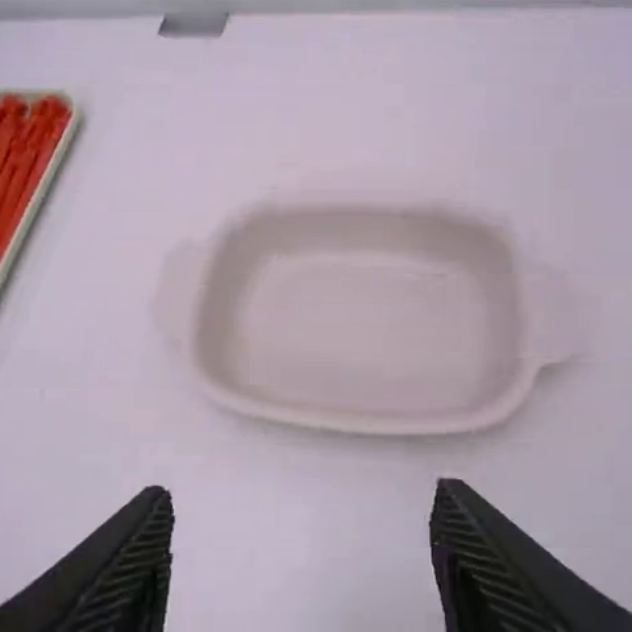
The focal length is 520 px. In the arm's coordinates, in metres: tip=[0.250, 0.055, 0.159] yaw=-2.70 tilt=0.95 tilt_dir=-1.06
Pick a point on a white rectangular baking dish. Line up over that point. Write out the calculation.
White rectangular baking dish: pixel (357, 418)
Spot straight below the gripper: (346, 569)
Error right in the picture ≈ 0.010 m
Error up in the picture ≈ 0.070 m
Picture right, in the arm's axes = (cos(yaw), sin(yaw)) = (cos(-2.70), sin(-2.70)) = (-0.904, -0.427)
Picture up, in the arm's axes = (-sin(yaw), cos(yaw)) = (0.427, -0.904)
Move = error right × picture right + error up × picture up = 0.010 × (-0.904, -0.427) + 0.070 × (0.427, -0.904) = (0.021, -0.068) m
Target = tip + move = (0.250, 0.055) + (0.021, -0.068) = (0.271, -0.013) m
Length of the move = √(0.021² + (-0.068)²) = 0.071 m
Lined up before moving (within 0.02 m)? 0.071 ≥ 0.02, so no
